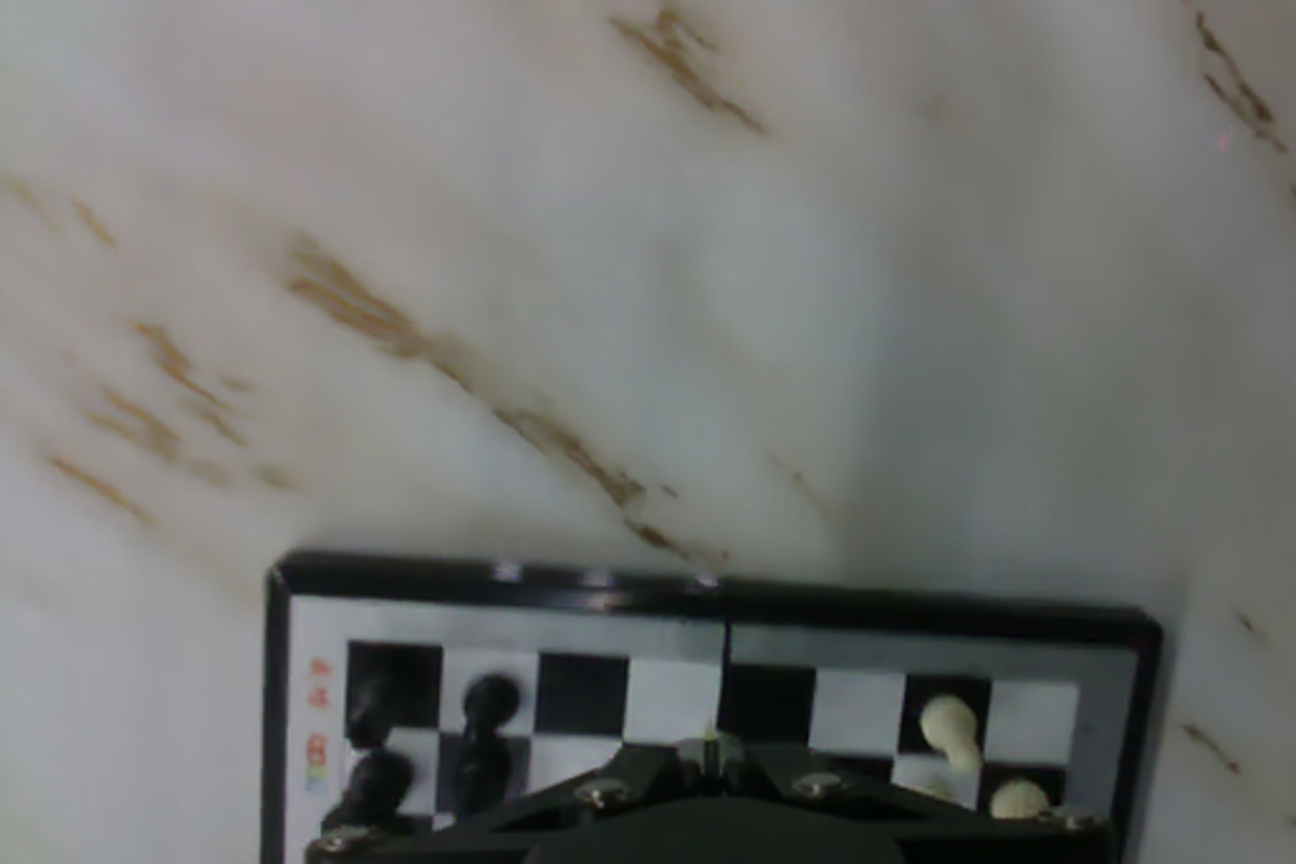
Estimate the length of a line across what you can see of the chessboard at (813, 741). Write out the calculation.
Actual span ≈ 21.4 cm
Edges: (265, 730), (1142, 749)
Span in pixels = √((1142 − 265)² + (749 − 730)²) = 877 px
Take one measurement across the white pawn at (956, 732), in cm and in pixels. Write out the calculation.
Actual span ≈ 1.7 cm
Edges: (928, 707), (982, 756)
Span in pixels = √((982 − 928)² + (756 − 707)²) = 73 px
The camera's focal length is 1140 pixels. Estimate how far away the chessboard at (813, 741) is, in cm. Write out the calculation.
Depth = focal length × actual span ÷ span in pixels = 1140 × 21.4 ÷ 877 = 27.8 cm
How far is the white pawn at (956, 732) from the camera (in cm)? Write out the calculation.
Depth = focal length × actual span ÷ span in pixels = 1140 × 1.7 ÷ 73 = 26.5 cm
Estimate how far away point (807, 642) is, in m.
0.27
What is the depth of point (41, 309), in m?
0.26
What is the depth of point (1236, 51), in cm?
26.7
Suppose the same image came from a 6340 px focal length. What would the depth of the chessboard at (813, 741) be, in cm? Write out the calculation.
Depth = focal length × actual span ÷ span in pixels = 6340 × 21.4 ÷ 877 = 154.7 cm
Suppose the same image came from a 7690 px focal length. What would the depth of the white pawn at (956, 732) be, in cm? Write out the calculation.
Depth = focal length × actual span ÷ span in pixels = 7690 × 1.7 ÷ 73 = 179.1 cm
